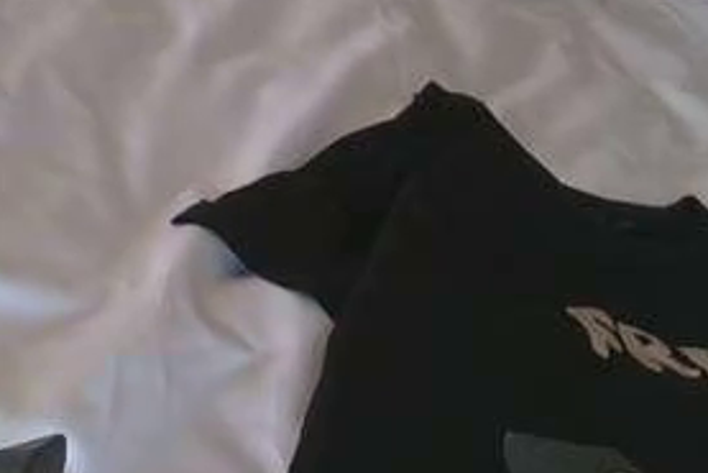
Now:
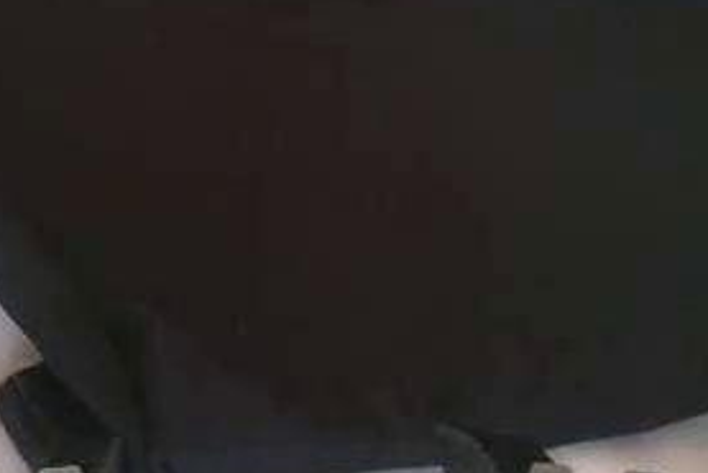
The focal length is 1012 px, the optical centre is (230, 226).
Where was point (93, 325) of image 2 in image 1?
out of view
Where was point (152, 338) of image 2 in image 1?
out of view
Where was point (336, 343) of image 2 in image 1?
out of view
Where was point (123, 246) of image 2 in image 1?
out of view
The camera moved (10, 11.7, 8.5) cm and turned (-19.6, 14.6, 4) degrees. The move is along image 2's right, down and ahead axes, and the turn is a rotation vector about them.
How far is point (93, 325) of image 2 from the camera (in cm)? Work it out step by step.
In image 1: out of view, so can't triangulate
Estimated depth ≈ 21.5 cm
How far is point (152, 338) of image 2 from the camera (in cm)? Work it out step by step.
In image 1: out of view, so can't triangulate
Estimated depth ≈ 22.3 cm
